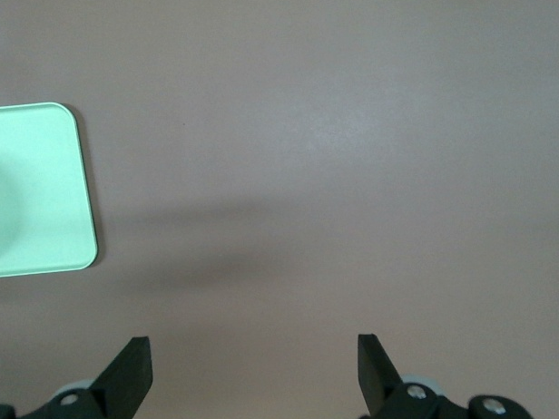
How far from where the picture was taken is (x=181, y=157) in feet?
1.811

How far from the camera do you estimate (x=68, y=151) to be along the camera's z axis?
548mm

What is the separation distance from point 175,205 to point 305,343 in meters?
0.315

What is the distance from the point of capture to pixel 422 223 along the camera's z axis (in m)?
0.565

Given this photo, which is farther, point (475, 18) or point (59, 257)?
point (59, 257)

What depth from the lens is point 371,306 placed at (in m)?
0.583

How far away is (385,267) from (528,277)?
0.790 ft

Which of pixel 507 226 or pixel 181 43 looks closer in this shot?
pixel 181 43

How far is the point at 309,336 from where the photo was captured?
59.0 cm

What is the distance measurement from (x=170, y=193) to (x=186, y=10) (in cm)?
27.8

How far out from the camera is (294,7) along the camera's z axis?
0.524 meters

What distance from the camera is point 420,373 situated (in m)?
0.599

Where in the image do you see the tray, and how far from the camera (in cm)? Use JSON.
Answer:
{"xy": [31, 193], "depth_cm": 55.6}

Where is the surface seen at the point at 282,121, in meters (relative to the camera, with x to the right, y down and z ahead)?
(0.005, -0.136, 0.545)

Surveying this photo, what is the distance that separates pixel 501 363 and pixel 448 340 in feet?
0.337

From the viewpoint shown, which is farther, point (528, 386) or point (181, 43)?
point (528, 386)

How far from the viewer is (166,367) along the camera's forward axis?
59.6 cm

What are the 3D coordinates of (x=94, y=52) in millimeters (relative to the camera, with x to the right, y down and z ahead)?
(-282, -240, 532)
